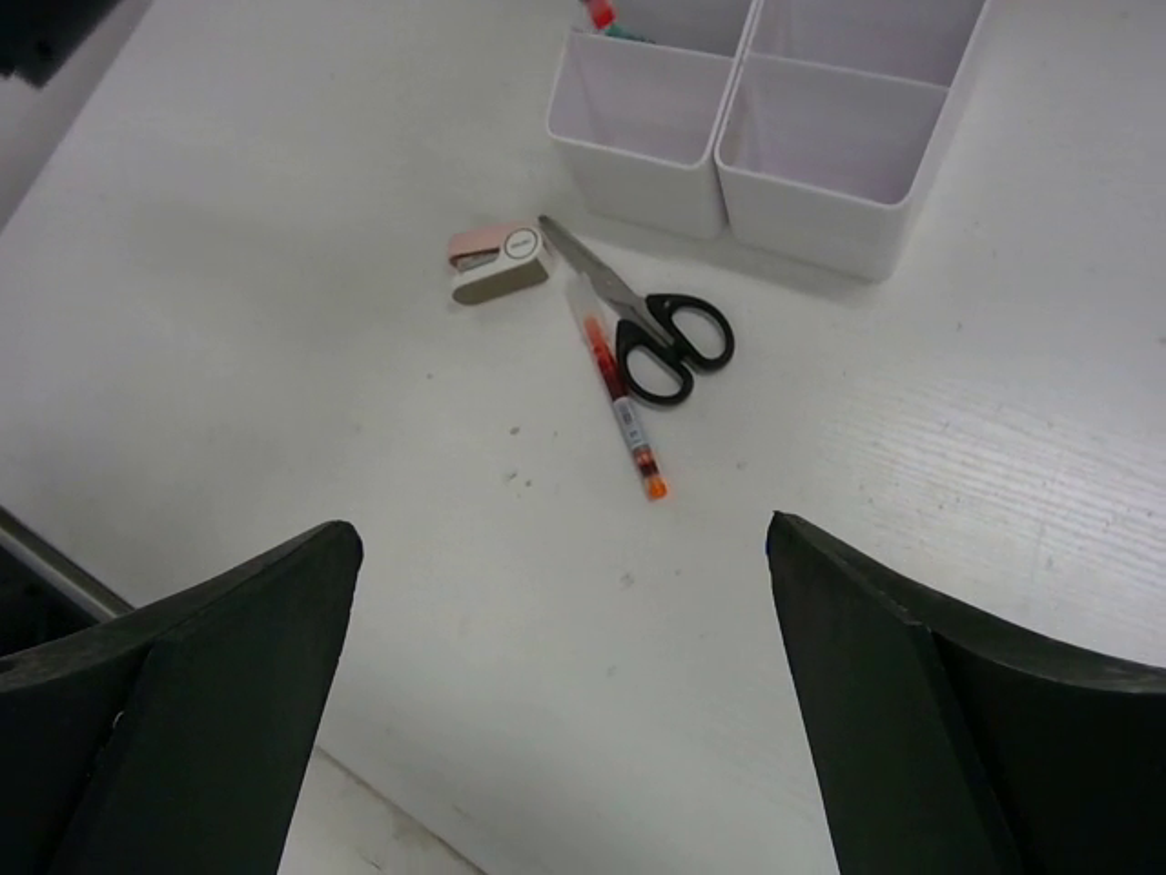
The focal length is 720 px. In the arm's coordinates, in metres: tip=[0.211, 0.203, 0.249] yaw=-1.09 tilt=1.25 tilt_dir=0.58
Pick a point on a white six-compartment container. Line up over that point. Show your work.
White six-compartment container: pixel (798, 119)
Spot straight below the gripper: (712, 636)
Error right in the image: about 0.069 m
Error up in the image: about 0.243 m
Image right, in the arm's axes = (cos(yaw), sin(yaw)) = (cos(-1.09), sin(-1.09)) = (0.462, -0.887)
Image up, in the arm's axes = (-sin(yaw), cos(yaw)) = (0.887, 0.462)
Move = error right * image right + error up * image up = 0.069 * (0.462, -0.887) + 0.243 * (0.887, 0.462) = (0.247, 0.051) m
New position = tip + move = (0.211, 0.203) + (0.247, 0.051) = (0.458, 0.254) m
Distance to move = sqrt(0.247^2 + 0.051^2) = 0.252 m
Already lined up (within 0.02 m)? 0.252 >= 0.02, so no
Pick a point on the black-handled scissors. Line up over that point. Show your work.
Black-handled scissors: pixel (645, 329)
Spot straight below the gripper: (712, 636)
Error right in the image: about -0.025 m
Error up in the image: about 0.169 m
Image right, in the arm's axes = (cos(yaw), sin(yaw)) = (cos(-1.09), sin(-1.09)) = (0.462, -0.887)
Image up, in the arm's axes = (-sin(yaw), cos(yaw)) = (0.887, 0.462)
Move = error right * image right + error up * image up = -0.025 * (0.462, -0.887) + 0.169 * (0.887, 0.462) = (0.138, 0.100) m
New position = tip + move = (0.211, 0.203) + (0.138, 0.100) = (0.349, 0.303) m
Distance to move = sqrt(0.138^2 + 0.100^2) = 0.170 m
Already lined up (within 0.02 m)? 0.170 >= 0.02, so no
